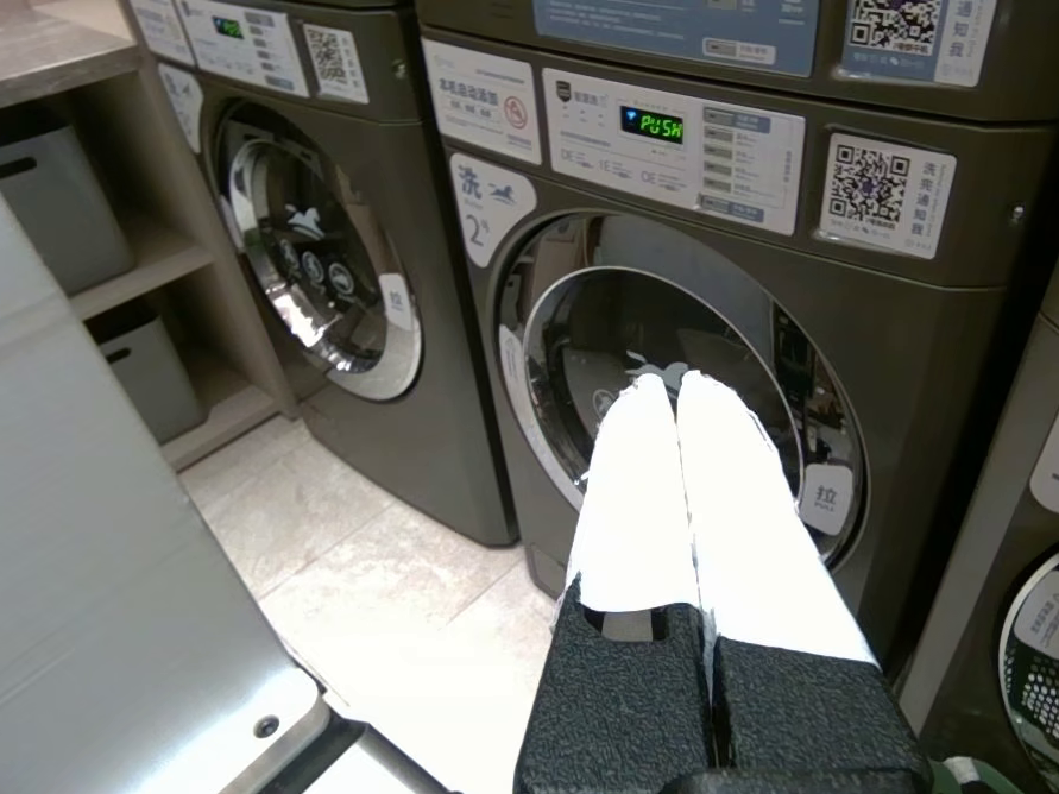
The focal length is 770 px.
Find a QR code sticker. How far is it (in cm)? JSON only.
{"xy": [869, 176], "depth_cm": 61.5}
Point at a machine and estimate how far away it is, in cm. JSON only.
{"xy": [298, 105], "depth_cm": 107.7}
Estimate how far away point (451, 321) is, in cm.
120.2
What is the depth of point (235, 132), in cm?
126.0
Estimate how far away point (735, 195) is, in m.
0.70
